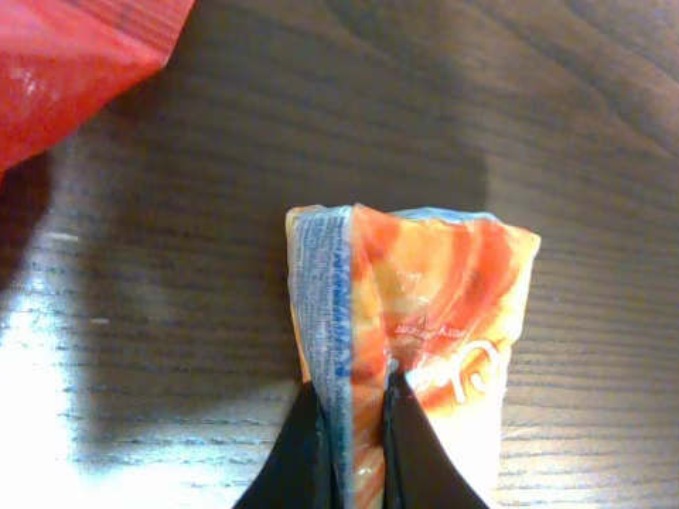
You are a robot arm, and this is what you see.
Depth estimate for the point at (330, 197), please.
The point at (330, 197) sits 0.106 metres from the camera.
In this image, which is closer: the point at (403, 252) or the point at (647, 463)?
Out of the point at (403, 252) and the point at (647, 463), closest to the camera is the point at (403, 252).
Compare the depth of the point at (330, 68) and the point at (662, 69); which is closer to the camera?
Between the point at (330, 68) and the point at (662, 69), the one more in the foreground is the point at (330, 68).
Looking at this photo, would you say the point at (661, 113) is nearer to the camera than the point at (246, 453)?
no
